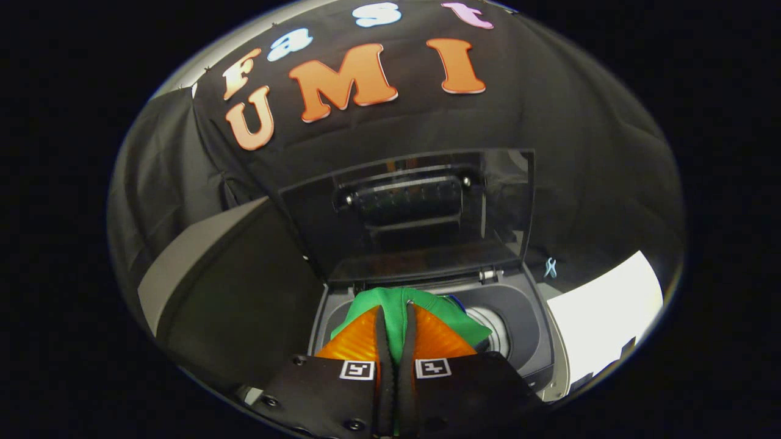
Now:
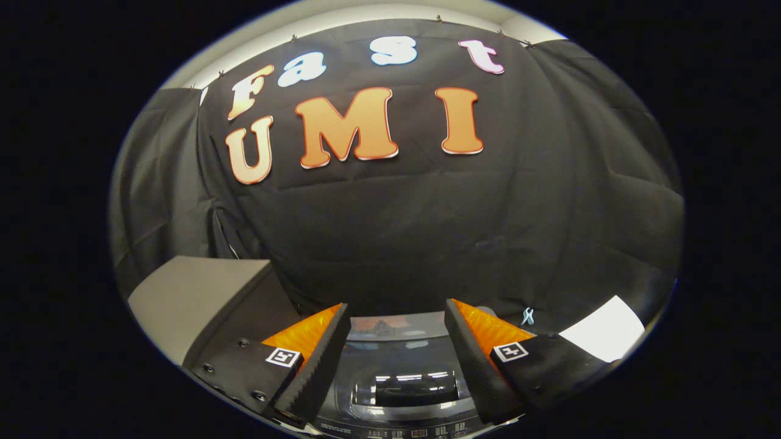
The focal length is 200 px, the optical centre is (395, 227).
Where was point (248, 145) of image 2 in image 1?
[248, 115]
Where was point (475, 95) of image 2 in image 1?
[468, 44]
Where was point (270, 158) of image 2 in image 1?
[272, 120]
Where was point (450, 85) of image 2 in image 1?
[441, 36]
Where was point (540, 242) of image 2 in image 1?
[558, 184]
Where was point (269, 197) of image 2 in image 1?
[276, 157]
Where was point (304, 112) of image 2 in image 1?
[298, 75]
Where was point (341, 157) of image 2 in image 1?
[342, 106]
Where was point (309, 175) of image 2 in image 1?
[312, 128]
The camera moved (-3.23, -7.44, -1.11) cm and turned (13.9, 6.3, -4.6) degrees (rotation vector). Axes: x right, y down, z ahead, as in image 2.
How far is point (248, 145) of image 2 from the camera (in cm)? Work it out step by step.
Same point in image 1: (248, 115)
Lens distortion: too large to triangulate
Depth ≈ 67.3 cm
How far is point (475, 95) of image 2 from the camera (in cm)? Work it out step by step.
Same point in image 1: (468, 44)
Lens distortion: too large to triangulate
Depth ≈ 57.3 cm
